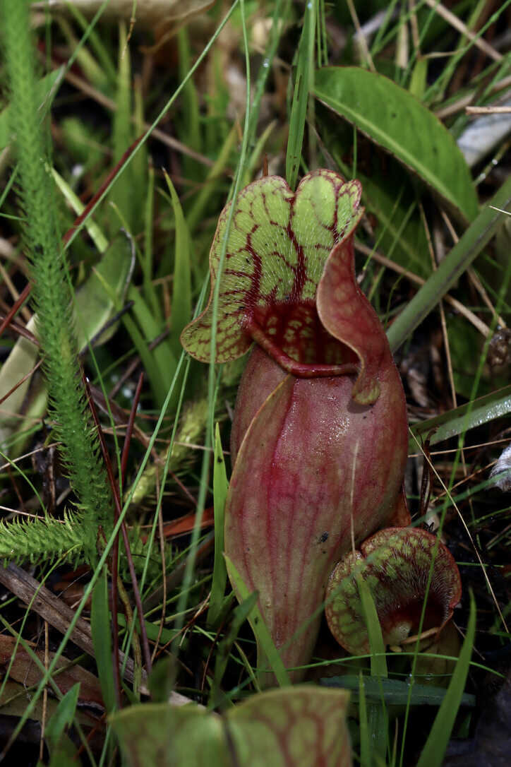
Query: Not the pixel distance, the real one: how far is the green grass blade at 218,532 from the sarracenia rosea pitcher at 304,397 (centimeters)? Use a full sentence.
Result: As the crow flies, the green grass blade at 218,532 to the sarracenia rosea pitcher at 304,397 is 4.8 centimeters.
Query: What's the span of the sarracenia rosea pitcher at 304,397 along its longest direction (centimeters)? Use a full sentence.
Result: The actual length of the sarracenia rosea pitcher at 304,397 is close to 14.3 centimeters.
